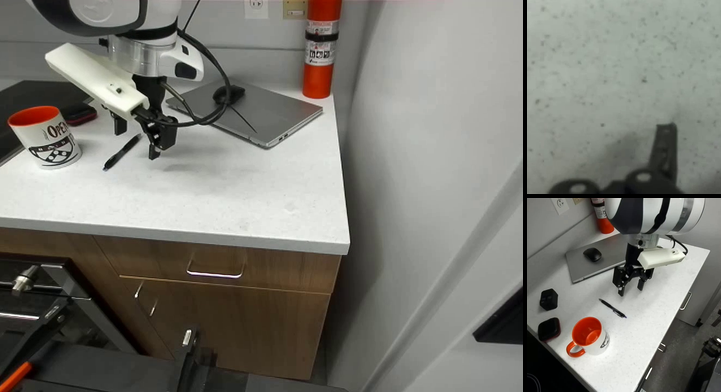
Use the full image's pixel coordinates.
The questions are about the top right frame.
How far back from the lens is the surface at 614,68? In meters, please.
=> Maybe 0.182 m.
Distance between the surface at 654,13 and the surface at 597,101 please
In meters, please.
=> Roughly 0.048 m.
is the surface at 686,44 further away than 0.1 m from cam
=> yes
Along the viewing direction, how far away is the surface at 597,101? In meters, please.
=> It's roughly 0.184 m from the lens.
What's the z-distance of the surface at 610,157 from the camera? In meters, please.
=> Around 0.192 m.
How far off is the surface at 654,13 from whoever took this picture? In meters, please.
=> Approximately 0.180 m.
